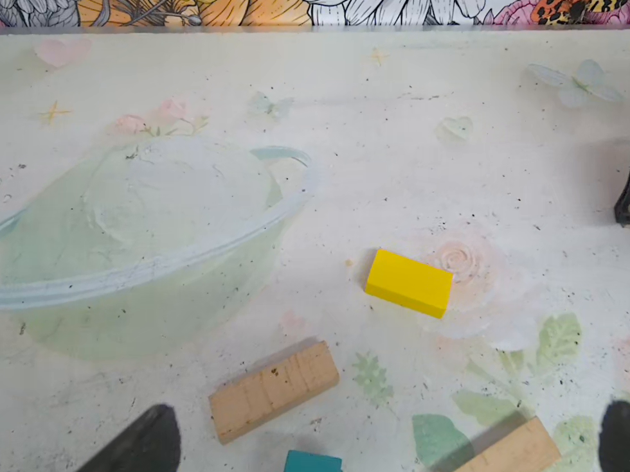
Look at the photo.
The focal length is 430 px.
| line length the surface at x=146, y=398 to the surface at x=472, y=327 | 8.6 in |
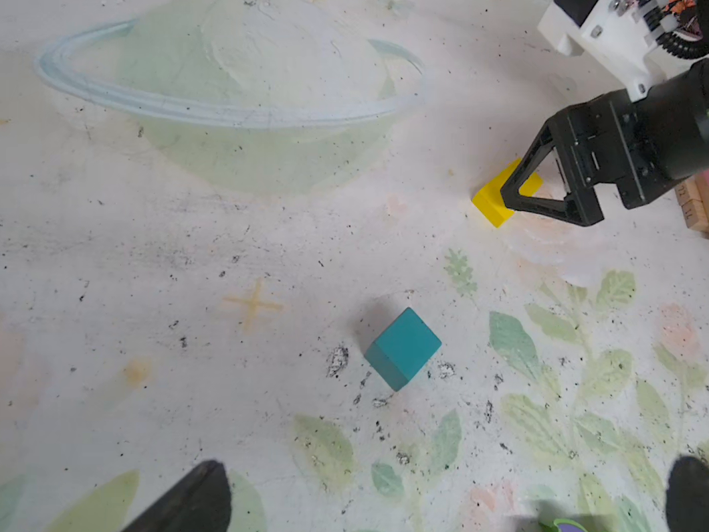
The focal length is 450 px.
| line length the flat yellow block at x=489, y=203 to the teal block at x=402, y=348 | 5.4 in |
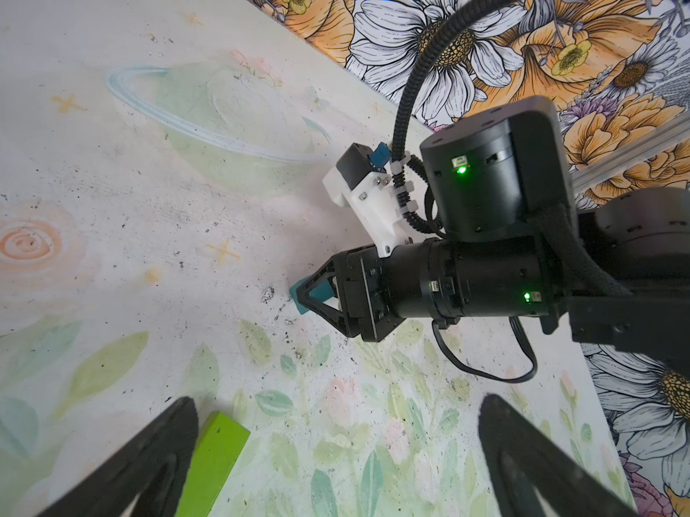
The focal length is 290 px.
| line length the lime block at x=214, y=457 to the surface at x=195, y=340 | 3.4 in |
